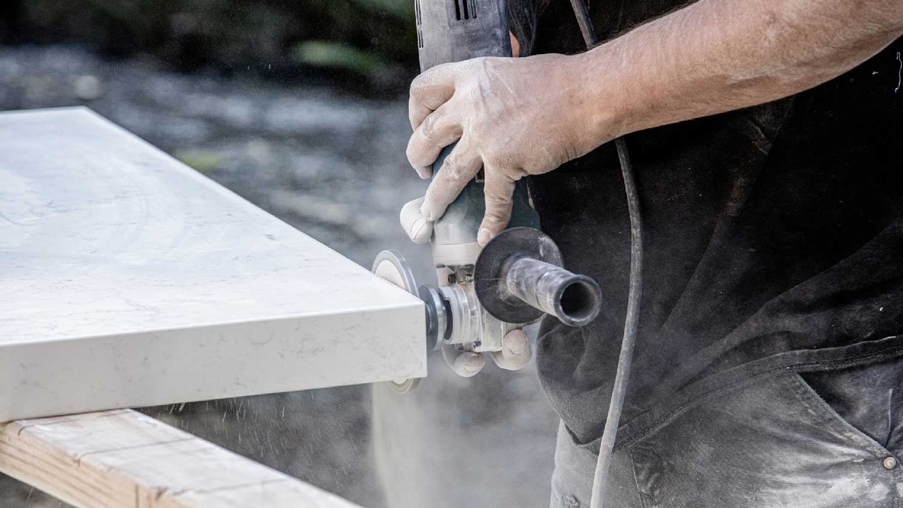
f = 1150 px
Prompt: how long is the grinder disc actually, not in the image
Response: about 123 mm

